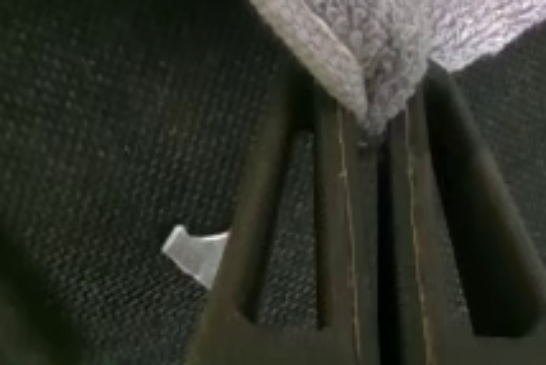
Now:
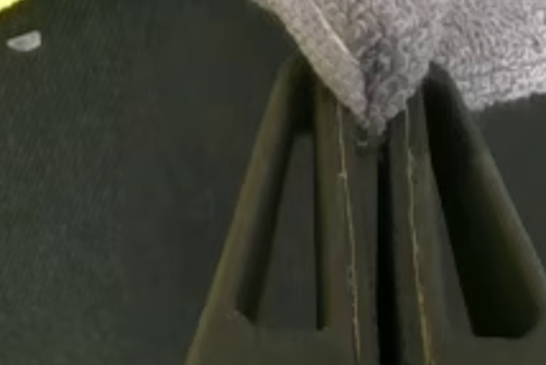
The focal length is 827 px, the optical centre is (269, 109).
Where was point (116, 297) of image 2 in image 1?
out of view
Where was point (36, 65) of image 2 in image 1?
out of view
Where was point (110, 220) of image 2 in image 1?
out of view
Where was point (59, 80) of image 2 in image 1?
out of view
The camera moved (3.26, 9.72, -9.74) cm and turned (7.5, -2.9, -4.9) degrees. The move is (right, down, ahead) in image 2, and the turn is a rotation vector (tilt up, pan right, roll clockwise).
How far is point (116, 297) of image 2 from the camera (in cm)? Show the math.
Same point in image 1: out of view, so can't triangulate
Estimated depth: about 24.4 cm
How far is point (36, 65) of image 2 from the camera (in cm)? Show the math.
Same point in image 1: out of view, so can't triangulate
Estimated depth: about 22.8 cm
